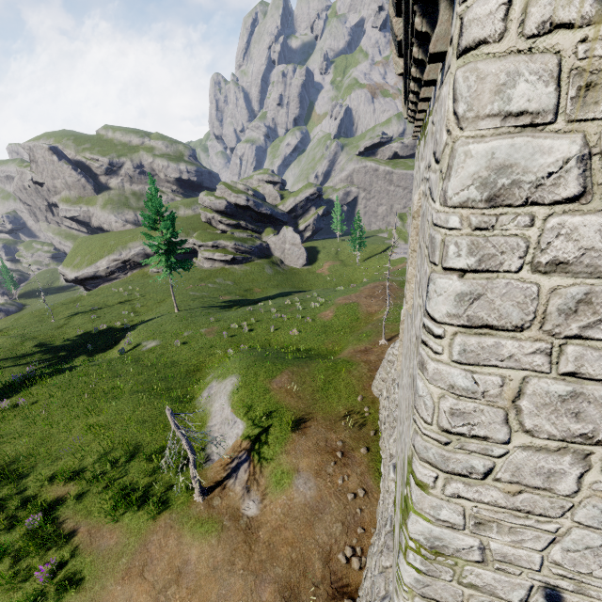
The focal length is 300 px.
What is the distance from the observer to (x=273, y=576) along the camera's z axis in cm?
969

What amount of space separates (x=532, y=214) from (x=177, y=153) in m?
92.5

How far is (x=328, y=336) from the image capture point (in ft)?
82.2

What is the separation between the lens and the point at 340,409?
49.4 feet

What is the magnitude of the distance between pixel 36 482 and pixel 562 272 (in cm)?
2117

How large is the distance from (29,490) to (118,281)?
46265 millimetres

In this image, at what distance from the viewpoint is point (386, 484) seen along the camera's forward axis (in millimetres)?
9461

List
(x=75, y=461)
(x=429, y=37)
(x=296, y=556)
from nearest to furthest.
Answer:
(x=429, y=37)
(x=296, y=556)
(x=75, y=461)

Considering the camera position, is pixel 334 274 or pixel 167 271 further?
pixel 334 274

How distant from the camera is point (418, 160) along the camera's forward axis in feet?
27.5

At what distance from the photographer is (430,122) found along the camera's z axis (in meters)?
4.80

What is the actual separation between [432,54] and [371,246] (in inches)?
2622

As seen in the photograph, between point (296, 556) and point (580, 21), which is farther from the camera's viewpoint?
point (296, 556)

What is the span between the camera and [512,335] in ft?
10.1

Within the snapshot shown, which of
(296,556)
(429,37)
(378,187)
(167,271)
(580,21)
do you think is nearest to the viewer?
(580,21)

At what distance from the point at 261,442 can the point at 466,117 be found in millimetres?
13861

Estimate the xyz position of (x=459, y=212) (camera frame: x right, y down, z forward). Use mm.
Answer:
(1523, -854, 2893)

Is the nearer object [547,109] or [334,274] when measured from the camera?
[547,109]

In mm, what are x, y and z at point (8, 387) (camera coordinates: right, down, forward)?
(-20968, 6179, 21609)

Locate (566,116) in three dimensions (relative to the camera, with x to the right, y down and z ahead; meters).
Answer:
(2.08, -1.45, 2.36)

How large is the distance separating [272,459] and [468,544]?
9801 millimetres

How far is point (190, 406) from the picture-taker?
59.1ft

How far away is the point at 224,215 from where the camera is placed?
63812 millimetres
